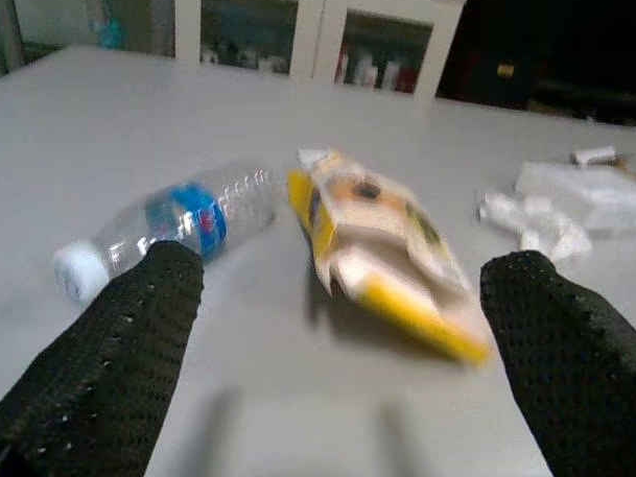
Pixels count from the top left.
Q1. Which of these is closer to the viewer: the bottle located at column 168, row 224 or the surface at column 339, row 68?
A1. The bottle located at column 168, row 224

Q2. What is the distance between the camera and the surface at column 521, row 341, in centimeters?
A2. 8.8 centimeters

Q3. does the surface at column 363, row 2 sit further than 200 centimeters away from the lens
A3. No

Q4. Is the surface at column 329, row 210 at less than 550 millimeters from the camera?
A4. Yes

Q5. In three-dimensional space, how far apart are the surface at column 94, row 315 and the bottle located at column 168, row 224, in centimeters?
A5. 18.6 centimeters

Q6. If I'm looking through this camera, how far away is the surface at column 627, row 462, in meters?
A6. 0.062 meters

